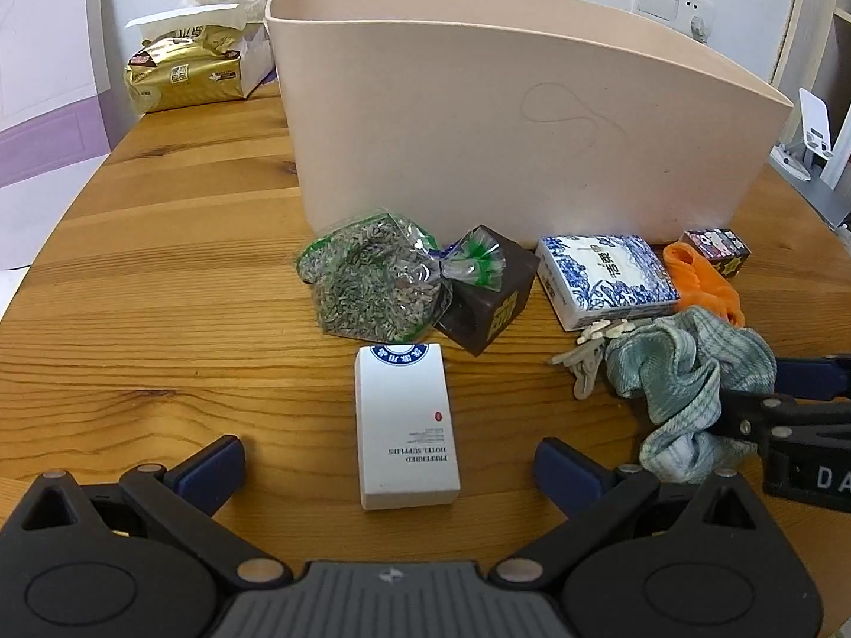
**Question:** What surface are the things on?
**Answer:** They are on a wooden tabletop with visible grain.

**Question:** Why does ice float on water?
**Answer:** Ice is less dense than liquid water, so it floats.

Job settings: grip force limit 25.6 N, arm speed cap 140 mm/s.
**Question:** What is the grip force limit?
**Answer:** 25.6 N

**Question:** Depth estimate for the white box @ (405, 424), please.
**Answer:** 14.3 cm

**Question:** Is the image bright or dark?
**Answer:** Bright and evenly lit

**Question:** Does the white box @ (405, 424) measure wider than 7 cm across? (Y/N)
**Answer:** N

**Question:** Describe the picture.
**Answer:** A black gripper with dark blue pads is open around a small white box on a table, with a large pale bin, small boxes, a clear bag of dried plant bits and a cloth held by another gripper nearby.

